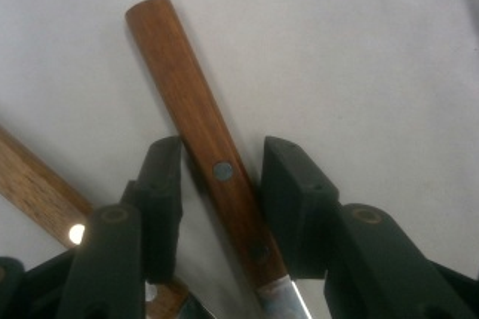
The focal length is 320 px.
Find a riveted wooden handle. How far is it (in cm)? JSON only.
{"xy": [156, 27], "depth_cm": 9.0}
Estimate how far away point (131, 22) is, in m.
0.09
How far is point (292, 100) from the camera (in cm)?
11.2
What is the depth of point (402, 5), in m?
0.11
